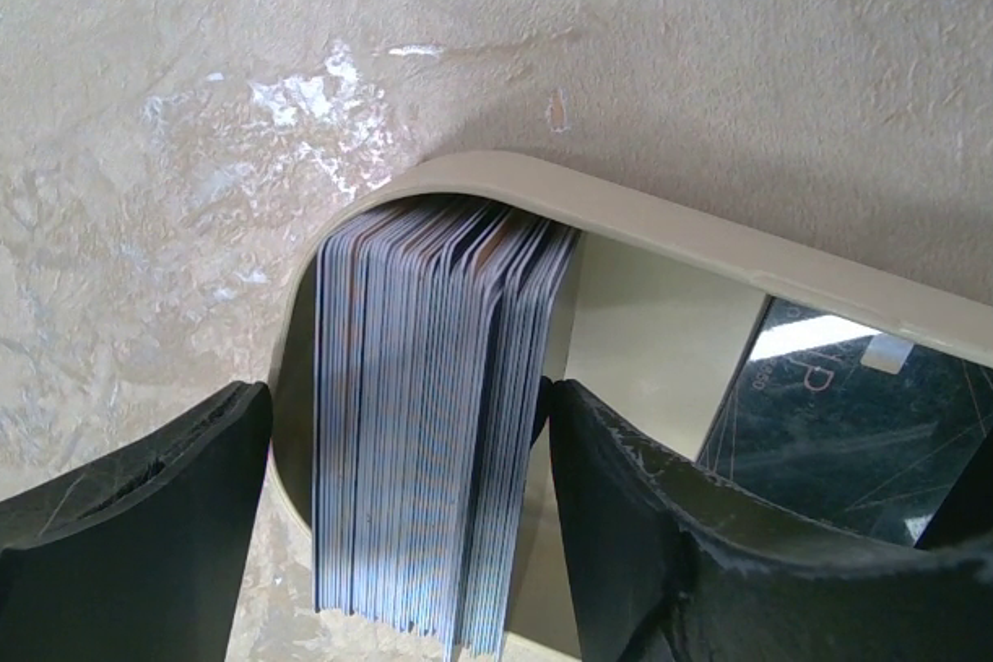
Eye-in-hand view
Checking alignment with the tan oval tray located at (717, 248): does the arm go left or right?
Answer:
right
From the fingertips, how far forward (along the gripper axis) is the tan oval tray located at (717, 248), in millimeters? Leave out the unit.
Answer:
18
